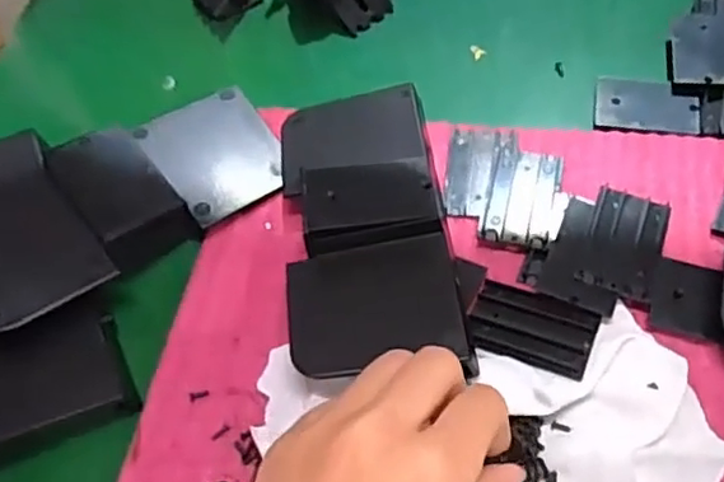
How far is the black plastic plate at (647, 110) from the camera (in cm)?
41.1
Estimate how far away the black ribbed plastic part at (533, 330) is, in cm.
33.0
